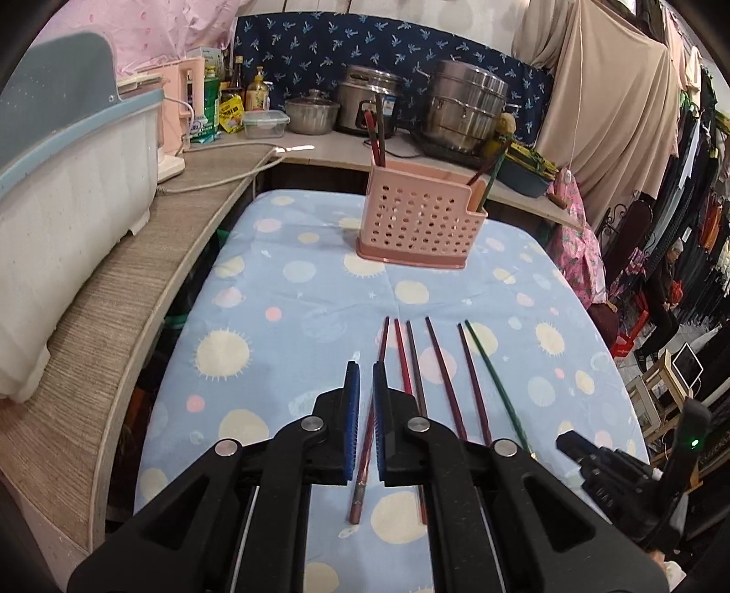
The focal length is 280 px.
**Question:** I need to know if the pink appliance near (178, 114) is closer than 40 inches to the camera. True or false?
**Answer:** true

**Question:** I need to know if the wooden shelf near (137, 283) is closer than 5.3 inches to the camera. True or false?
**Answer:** false

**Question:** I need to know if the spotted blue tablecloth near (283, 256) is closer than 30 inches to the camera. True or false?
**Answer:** true

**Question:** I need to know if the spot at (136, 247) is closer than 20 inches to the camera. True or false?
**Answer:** true

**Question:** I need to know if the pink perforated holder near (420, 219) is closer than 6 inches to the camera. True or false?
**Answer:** false

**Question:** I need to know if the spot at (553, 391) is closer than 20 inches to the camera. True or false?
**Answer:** true

